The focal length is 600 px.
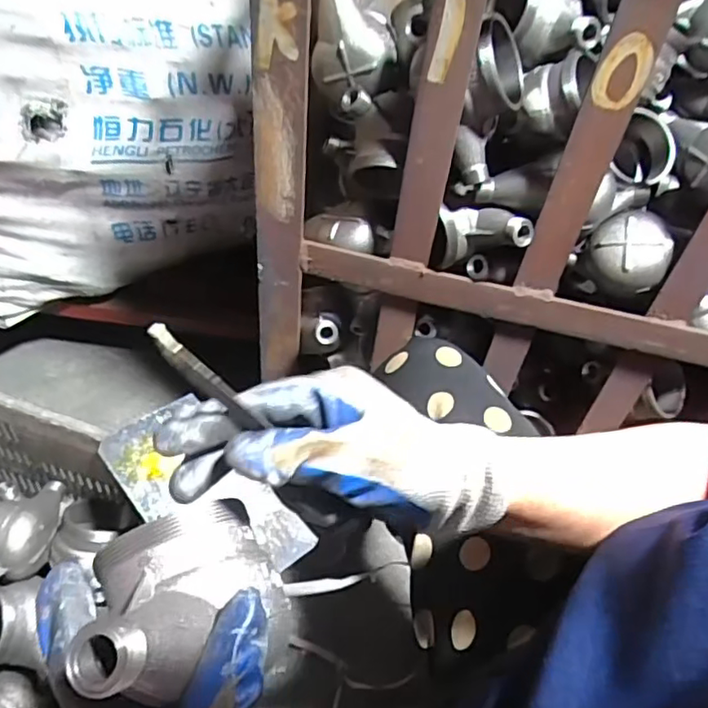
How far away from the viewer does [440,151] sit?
553 millimetres

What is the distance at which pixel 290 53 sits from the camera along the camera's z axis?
1.626ft

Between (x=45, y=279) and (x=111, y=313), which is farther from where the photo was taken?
(x=111, y=313)

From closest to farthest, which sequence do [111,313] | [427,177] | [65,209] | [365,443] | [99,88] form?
[365,443]
[427,177]
[99,88]
[65,209]
[111,313]

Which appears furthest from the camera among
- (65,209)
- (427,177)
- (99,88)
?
(65,209)

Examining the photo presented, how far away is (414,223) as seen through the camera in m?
0.59

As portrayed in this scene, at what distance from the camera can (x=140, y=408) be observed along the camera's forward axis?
101.7 cm

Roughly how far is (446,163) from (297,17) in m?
0.18

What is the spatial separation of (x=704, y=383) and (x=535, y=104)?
1.386 ft

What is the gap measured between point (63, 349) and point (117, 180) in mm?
397

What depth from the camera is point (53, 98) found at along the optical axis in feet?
2.37

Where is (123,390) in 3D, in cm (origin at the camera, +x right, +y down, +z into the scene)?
(-39.7, 6.2, 103.0)

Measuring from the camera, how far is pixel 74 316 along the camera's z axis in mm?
1012

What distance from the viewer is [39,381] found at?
1027 mm

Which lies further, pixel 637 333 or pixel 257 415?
pixel 637 333

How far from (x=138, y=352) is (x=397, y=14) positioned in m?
0.74

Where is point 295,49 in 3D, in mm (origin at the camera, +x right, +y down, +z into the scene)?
(-48, -251, 492)

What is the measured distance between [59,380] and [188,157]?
1.509 ft

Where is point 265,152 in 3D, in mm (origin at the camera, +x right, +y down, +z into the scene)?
(-83, -189, 560)

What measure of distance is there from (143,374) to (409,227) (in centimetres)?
64.6

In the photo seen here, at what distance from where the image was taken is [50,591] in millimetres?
282

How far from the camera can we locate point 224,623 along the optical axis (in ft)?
0.81

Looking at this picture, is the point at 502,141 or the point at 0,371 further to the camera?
the point at 0,371
